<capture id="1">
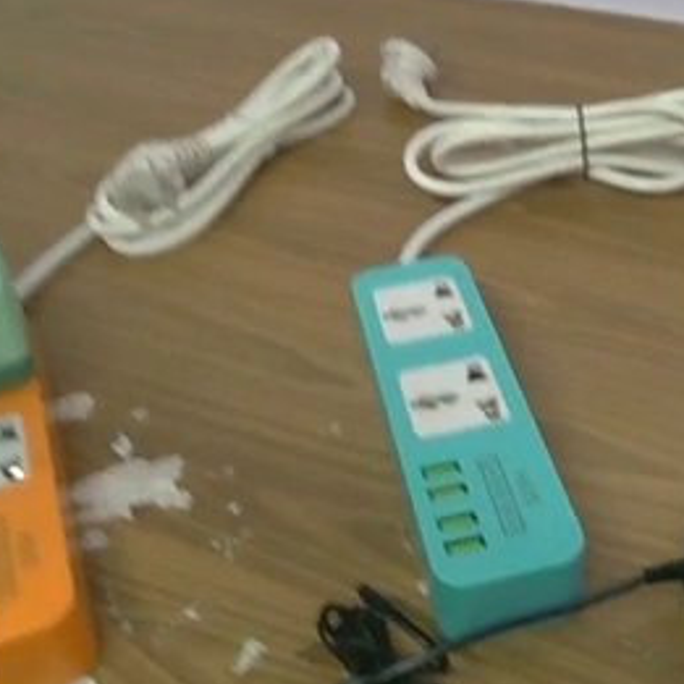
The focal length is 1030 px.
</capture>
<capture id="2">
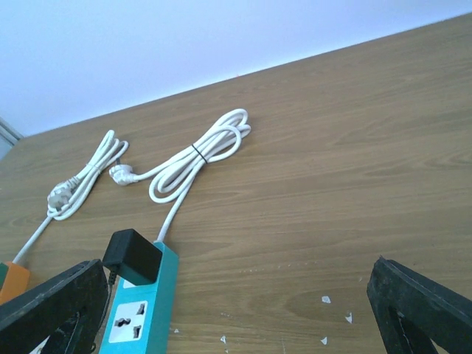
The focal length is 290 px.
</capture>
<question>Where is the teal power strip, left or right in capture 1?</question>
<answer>right</answer>
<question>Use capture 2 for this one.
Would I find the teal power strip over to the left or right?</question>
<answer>left</answer>
